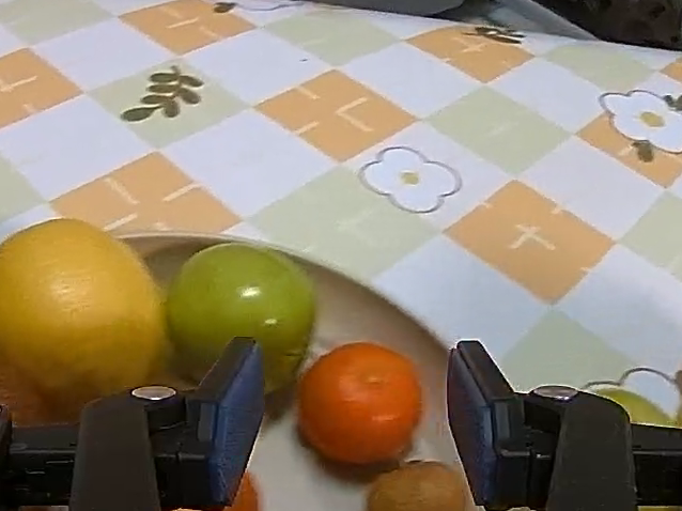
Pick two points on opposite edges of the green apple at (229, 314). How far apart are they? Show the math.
Actual span ≈ 4.5 cm
Endpoints: (166, 299), (312, 335)
Span in the image = √((312 − 166)² + (335 − 299)²) = 150 px
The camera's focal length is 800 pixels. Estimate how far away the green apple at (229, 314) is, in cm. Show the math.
Distance from the camera = focal length × actual span ÷ span in the image = 800 × 4.5 ÷ 150 = 24.0 cm
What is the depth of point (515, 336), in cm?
28.7
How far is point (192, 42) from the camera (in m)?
0.412
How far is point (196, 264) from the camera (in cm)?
23.5
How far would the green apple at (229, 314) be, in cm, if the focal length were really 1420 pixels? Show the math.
Distance from the camera = focal length × actual span ÷ span in the image = 1420 × 4.5 ÷ 150 = 42.6 cm
